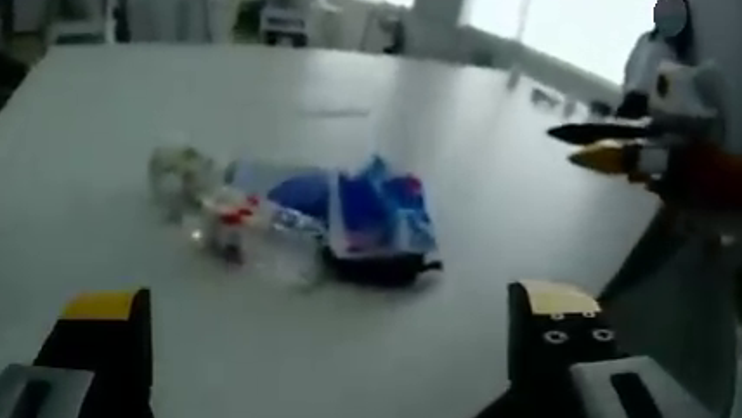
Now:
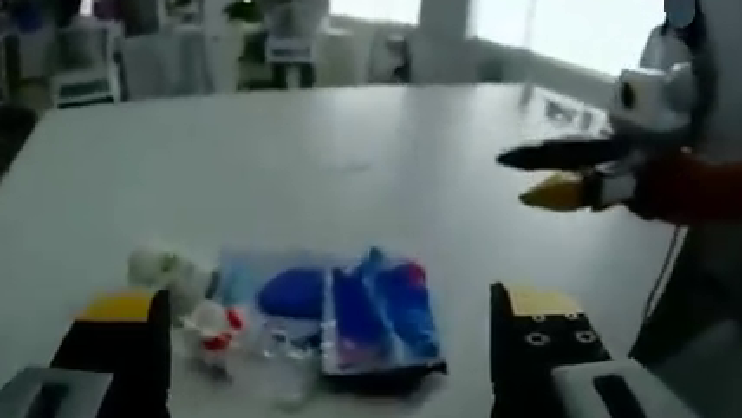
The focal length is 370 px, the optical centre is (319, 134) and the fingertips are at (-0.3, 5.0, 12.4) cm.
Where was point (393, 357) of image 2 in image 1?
[395, 242]
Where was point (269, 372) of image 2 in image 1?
[279, 255]
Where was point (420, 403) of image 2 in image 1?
[419, 294]
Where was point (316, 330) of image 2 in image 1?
[323, 222]
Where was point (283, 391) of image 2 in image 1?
[292, 274]
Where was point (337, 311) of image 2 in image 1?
[342, 206]
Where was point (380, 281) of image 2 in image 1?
[382, 186]
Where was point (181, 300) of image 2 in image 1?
[198, 189]
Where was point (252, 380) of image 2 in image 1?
[263, 262]
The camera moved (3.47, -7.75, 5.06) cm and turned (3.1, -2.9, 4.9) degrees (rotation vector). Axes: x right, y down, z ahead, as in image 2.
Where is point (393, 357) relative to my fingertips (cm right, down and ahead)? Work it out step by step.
Same point in image 1: (395, 242)
Lens distortion: too large to triangulate
Depth by eye: about 26.6 cm
Right of the camera: about 6.2 cm
Down from the camera: about 18.7 cm
From the fingertips = (right, down, depth) - fingertips = (6.2, 18.7, 26.6) - (-0.3, 5.0, 12.4) = (6.5, 13.7, 14.2) cm
Is that point where the fingertips would close? no
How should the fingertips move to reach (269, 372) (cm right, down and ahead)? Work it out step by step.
Same point in image 1: (279, 255)
Lens distortion: too large to triangulate
Depth by eye: about 26.1 cm
Right of the camera: about -4.2 cm
Down from the camera: about 19.9 cm
From the fingertips = (right, down, depth) - fingertips = (-4.2, 19.9, 26.1) - (-0.3, 5.0, 12.4) = (-3.9, 14.9, 13.7) cm
Is that point where the fingertips would close? no
